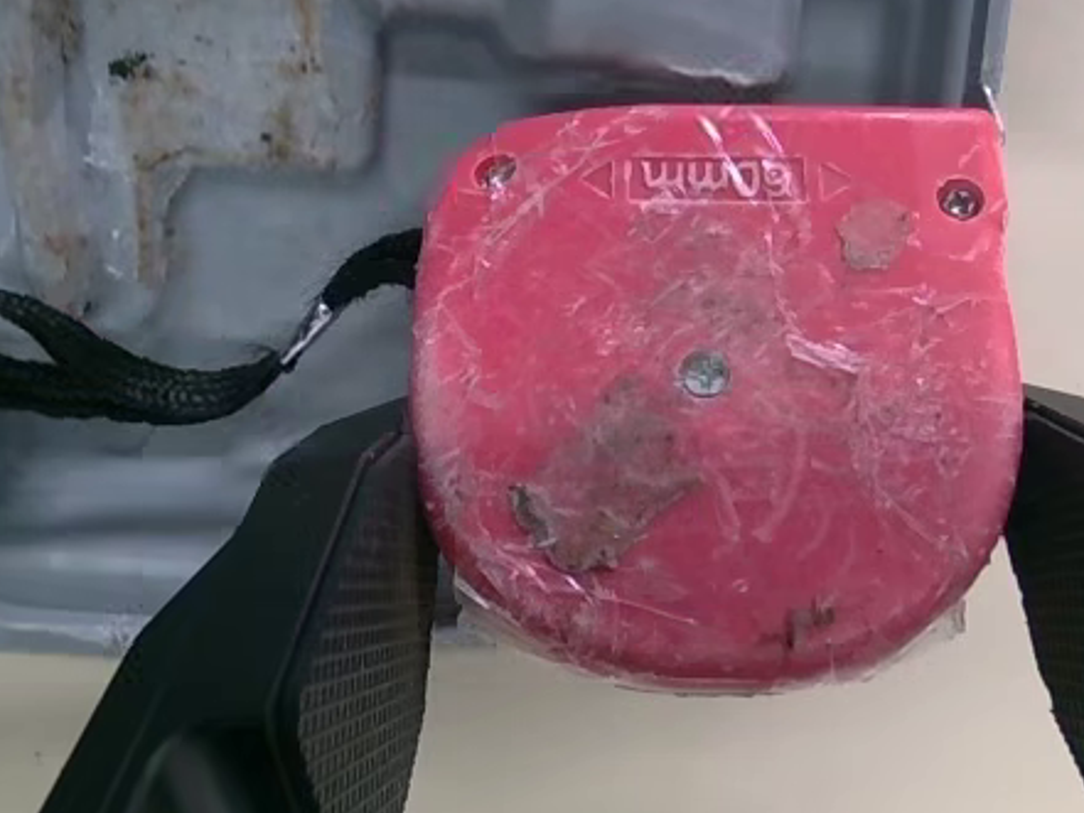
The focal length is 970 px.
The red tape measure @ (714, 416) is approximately 56 millimeters in width.
